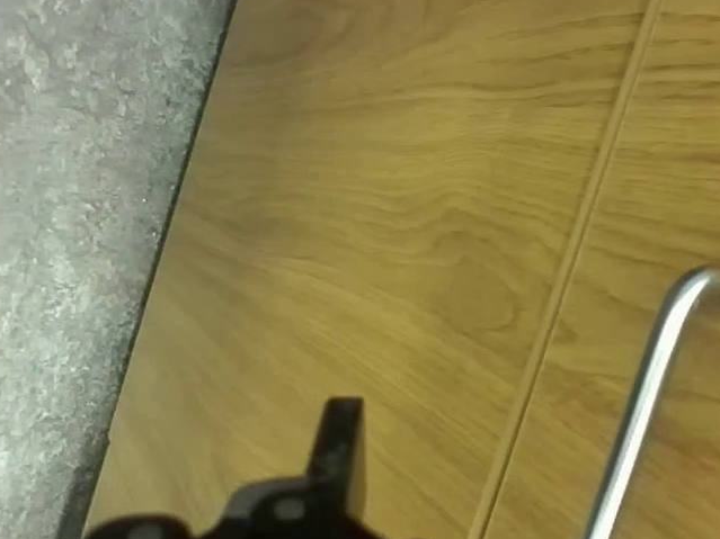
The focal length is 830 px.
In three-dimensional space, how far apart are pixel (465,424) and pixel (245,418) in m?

About 0.234 m, straight-line.

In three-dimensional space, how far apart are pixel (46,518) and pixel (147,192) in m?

About 0.375 m, straight-line.

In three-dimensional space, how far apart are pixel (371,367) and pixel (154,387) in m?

About 0.370 m, straight-line.

